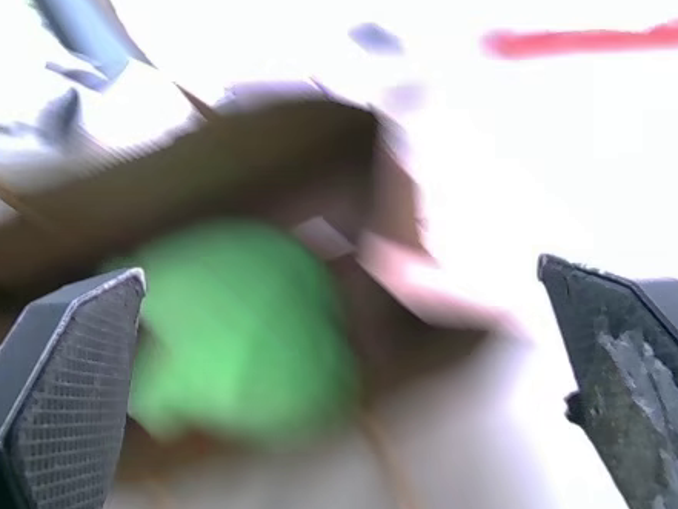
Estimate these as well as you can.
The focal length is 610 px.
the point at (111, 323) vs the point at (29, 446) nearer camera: the point at (29, 446)
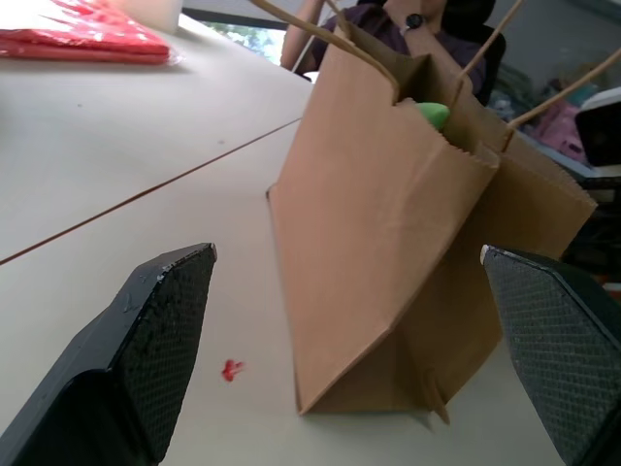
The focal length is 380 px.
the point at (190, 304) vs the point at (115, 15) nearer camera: the point at (190, 304)
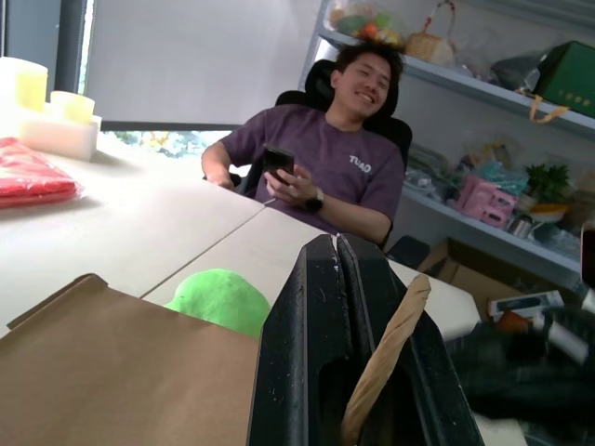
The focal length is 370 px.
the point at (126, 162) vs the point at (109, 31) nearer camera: the point at (126, 162)
